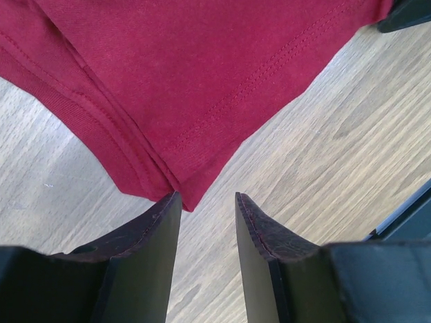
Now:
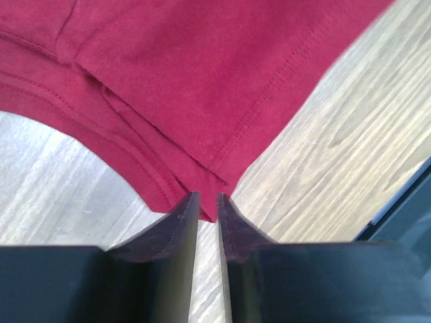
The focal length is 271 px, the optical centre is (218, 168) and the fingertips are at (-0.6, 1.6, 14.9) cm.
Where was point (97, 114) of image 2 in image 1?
[57, 68]
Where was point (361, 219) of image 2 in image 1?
[364, 226]
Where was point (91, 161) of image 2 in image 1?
[54, 127]
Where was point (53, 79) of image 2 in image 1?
[7, 19]
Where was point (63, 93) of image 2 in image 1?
[18, 38]
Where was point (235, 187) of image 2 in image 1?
[220, 175]
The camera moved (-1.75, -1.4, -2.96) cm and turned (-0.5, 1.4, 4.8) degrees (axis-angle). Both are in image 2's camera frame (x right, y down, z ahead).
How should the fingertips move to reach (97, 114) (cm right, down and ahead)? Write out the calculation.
Same point in image 1: (57, 68)
Lens distortion: small
With the camera's turn undone = (57, 68) rotated by (0.5, -1.4, -4.8) degrees = (39, 78)
Shift in x = 39 - 97 = -58 px
Pixels from centre = 39 - 218 = -179 px
Depth = (focal length * move right - pixels from centre * move ahead) / shift = (271 * (-1.75) - (-179) * (-2.96)) / (-58) = (-474.25 - 529.84) / (-58) = -1004.09 / (-58) = 17.3 cm
Right of the camera = (x - centre x) * depth / focal length = (97 - 218) * 17.3 / 271 = -7.7 cm
Down from the camera = (y - centre y) * depth / focal length = (114 - 168) * 17.3 / 271 = -3.4 cm
From the fingertips = (right, down, depth) - fingertips = (-7.7, -3.4, 17.3) - (-0.6, 1.6, 14.9) = (-7.1, -5.0, 2.4) cm
Between the fingers? no
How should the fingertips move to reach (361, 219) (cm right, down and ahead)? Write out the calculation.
Same point in image 1: (364, 226)
Lens distortion: small
With the camera's turn undone = (364, 226) rotated by (0.5, -1.4, -4.8) degrees = (359, 211)
Shift in y = 211 - 219 = -8 px, too small to triangulate
Estimated depth: about 29.2 cm
Right of the camera: about 15.6 cm
Down from the camera: about 5.6 cm
From the fingertips = (right, down, depth) - fingertips = (15.6, 5.6, 29.2) - (-0.6, 1.6, 14.9) = (16.2, 4.0, 14.3) cm
Between the fingers? no
